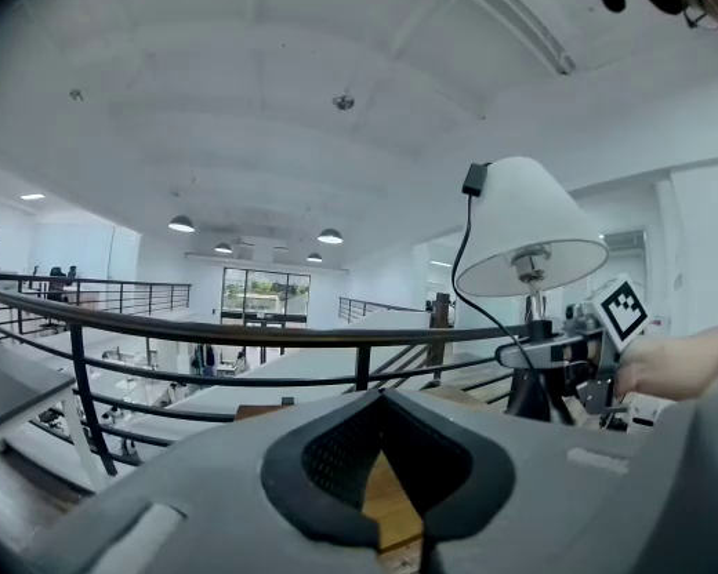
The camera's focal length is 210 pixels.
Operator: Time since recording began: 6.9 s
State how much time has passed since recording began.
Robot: 6.9 seconds have passed since recording began.
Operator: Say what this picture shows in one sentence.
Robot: It shows a wide-angle view from a gripper on an upper level, with a white-shaded lamp and a hand on the right and a railing overlooking a bright open interior.
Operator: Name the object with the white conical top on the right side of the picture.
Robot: A table lamp
Operator: Distance of the spot at 229,127 from the lens (m)? Round it. Tell me briefly.
Robot: Roughly 2.6 m from the viewpoint.
Operator: Range to the spot at 239,117 (m)? Round it. Tell me briefly.
Robot: About 2.5 m.
Operator: Range to the spot at 443,272 (m)? Round it. Tell me briefly.
Robot: About 4.6 m.
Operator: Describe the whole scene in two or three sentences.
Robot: A gripper at the bottom of the view faces a dark railing on an upper level of a bright, white-walled building. On the right, a hand is near a device with a black-and-white square marker, next to a lamp with a white shade. Beyond the railing are a lower floor, hanging dome lights and a large window with greenery outside.
Operator: Give the depth of the spot at 394,226 relative to the camera. Report lengths in m. Round it. Tell me briefly.
Robot: Maybe 4.1 m.
